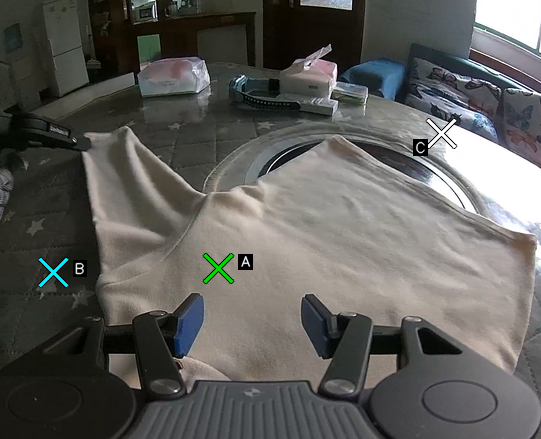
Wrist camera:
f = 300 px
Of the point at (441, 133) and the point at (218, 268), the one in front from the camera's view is the point at (218, 268).
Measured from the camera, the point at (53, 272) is 198 millimetres away.
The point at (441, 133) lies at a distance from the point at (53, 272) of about 568 millimetres.
